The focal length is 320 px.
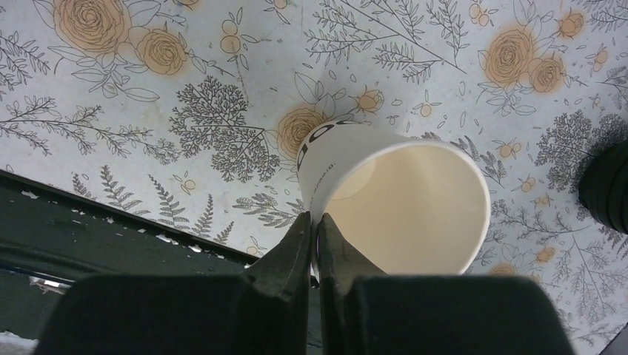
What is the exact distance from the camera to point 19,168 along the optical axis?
208 millimetres

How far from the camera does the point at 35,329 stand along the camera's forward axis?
246 mm

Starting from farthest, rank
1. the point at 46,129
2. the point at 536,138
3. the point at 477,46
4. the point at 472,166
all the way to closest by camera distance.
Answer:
the point at 536,138
the point at 477,46
the point at 46,129
the point at 472,166

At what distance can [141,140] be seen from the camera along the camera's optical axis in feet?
0.713

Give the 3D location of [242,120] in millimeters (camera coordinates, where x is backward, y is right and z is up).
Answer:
(-226, -53, 43)

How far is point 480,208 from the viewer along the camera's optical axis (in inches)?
5.80

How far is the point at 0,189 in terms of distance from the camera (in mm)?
210

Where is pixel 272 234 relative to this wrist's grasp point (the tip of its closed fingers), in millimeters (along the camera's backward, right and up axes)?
(-113, -35, -25)

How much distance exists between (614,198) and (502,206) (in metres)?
0.086

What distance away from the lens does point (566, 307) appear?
371mm

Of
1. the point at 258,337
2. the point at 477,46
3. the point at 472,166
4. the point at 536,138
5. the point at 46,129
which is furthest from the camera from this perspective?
the point at 536,138

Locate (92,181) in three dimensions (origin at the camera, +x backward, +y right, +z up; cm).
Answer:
(-22.0, -15.6, 0.0)

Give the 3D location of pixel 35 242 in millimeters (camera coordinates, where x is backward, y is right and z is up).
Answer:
(-226, -201, -44)

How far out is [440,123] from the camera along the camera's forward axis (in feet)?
0.845

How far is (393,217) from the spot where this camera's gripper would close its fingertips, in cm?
6.3

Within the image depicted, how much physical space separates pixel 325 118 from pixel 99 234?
0.187 meters

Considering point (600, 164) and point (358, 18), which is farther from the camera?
point (600, 164)

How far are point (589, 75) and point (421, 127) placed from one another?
0.513ft

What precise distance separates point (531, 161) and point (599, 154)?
69 mm

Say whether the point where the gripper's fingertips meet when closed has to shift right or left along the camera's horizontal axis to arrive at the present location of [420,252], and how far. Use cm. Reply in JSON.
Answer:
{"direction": "right", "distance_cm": 5.5}

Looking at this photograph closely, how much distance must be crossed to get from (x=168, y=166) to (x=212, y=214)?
49 mm

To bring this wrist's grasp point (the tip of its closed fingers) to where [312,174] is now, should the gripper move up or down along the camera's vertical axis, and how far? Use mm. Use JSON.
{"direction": "up", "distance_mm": 22}

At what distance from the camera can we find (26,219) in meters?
0.219

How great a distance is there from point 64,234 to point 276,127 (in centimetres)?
17.1

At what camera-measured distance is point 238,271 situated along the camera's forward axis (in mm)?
267

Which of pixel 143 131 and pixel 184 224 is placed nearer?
pixel 143 131

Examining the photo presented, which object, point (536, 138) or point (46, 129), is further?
point (536, 138)
